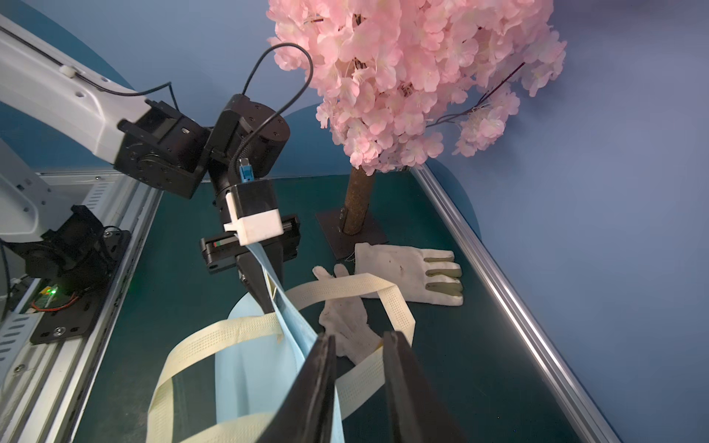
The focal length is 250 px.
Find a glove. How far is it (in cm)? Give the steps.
Pixel: (422, 271)
Edges: (355, 268), (457, 279)
Size in the image = sqrt((457 - 355)^2 + (279 - 268)^2) = 103 px
True size: about 24.6 cm
Distance from the camera = focal length * true size / size in the image = 250 * 24.6 / 103 = 59.7 cm
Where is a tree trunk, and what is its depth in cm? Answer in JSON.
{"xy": [360, 185], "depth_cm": 52.2}
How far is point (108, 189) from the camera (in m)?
0.61
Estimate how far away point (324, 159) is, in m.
0.77
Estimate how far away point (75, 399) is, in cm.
35.4
